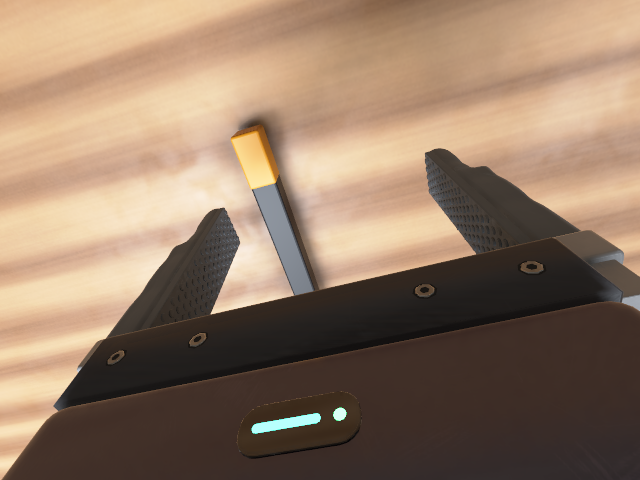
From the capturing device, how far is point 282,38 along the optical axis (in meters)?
0.221

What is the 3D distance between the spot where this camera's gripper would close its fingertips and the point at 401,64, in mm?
120

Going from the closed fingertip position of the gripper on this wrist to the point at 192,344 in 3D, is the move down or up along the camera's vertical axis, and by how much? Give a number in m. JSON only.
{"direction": "down", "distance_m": 0.045}

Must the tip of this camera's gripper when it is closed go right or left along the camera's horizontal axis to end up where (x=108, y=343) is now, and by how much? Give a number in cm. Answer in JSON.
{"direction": "left", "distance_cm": 5.6}

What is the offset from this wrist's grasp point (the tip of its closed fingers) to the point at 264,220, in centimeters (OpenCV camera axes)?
(-4.7, 0.7, 7.8)

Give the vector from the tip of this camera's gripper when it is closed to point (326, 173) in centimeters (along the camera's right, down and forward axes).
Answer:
(0.2, -3.1, 8.2)

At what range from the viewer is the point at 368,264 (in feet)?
1.013

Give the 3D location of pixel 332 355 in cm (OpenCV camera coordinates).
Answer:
(0.2, 2.1, 6.1)

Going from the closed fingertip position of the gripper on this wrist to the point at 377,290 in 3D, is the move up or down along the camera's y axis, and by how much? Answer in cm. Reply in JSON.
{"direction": "down", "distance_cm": 3.3}

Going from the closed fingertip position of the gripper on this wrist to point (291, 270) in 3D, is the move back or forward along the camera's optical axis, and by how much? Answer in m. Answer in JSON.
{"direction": "forward", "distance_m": 0.101}

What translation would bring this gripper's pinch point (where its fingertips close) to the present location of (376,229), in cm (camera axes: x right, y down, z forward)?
(4.6, 1.3, 10.6)

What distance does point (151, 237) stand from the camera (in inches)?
11.61

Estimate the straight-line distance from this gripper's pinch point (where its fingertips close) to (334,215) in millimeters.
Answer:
100

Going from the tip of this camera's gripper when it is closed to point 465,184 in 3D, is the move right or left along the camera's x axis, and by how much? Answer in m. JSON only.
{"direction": "right", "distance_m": 0.052}

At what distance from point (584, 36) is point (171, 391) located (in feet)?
0.998

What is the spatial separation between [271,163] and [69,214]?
7.30 inches

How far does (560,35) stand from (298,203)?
21.3cm

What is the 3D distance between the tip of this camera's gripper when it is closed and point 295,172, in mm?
90

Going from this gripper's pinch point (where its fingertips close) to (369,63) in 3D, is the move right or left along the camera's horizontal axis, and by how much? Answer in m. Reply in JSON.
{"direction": "right", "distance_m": 0.031}

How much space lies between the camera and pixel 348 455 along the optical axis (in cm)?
4.4
